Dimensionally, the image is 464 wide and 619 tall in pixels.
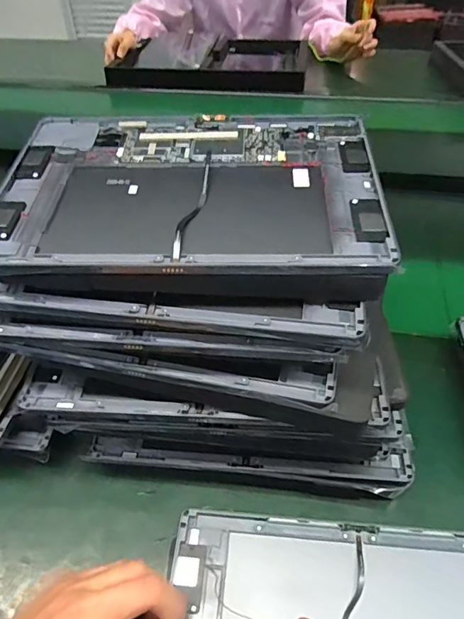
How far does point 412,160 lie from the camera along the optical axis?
1.237 metres

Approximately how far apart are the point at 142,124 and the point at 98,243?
0.132 m

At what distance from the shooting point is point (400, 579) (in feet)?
1.002

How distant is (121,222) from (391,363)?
213mm

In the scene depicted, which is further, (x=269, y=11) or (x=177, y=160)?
(x=269, y=11)

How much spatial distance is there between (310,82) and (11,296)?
103.8cm

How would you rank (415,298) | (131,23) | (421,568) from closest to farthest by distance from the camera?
1. (421,568)
2. (415,298)
3. (131,23)

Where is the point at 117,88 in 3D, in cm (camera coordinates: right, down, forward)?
(-23.8, -45.8, 94.5)

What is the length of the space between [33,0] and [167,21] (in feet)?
4.783

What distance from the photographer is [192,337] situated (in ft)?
0.928

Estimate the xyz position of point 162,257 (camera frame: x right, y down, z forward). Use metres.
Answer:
(-0.041, -0.030, 0.265)

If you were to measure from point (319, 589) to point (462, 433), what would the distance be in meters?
0.192

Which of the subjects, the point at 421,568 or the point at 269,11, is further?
the point at 269,11

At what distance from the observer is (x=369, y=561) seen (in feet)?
1.024

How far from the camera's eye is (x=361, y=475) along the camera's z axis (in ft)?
1.152

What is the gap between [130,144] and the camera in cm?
34.3

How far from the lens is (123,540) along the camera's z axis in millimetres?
348

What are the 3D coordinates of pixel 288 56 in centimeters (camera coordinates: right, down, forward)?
(13.4, -60.2, 108.5)

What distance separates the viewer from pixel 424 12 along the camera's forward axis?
2.226m

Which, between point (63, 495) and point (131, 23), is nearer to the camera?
point (63, 495)

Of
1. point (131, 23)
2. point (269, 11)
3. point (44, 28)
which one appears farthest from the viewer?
point (44, 28)

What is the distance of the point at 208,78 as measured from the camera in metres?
0.949

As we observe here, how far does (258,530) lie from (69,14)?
2.760 metres
